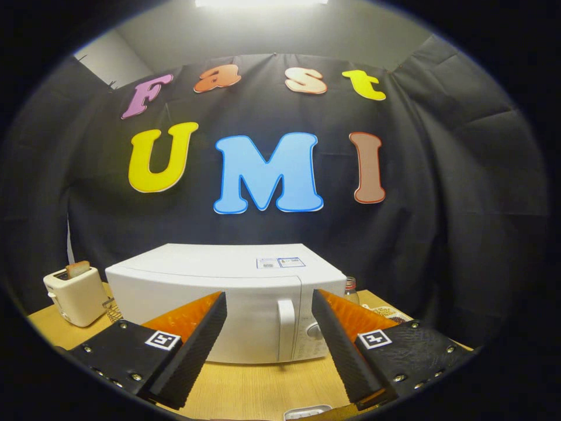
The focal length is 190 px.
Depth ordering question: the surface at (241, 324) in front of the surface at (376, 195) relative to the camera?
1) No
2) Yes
2)
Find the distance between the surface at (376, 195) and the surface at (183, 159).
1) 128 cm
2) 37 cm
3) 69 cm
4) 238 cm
3)
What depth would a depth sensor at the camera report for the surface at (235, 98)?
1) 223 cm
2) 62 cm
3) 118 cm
2)
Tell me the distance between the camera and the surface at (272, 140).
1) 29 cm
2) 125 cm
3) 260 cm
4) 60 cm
4)
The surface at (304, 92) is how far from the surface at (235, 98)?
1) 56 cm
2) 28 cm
2)
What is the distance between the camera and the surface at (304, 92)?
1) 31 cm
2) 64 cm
2)
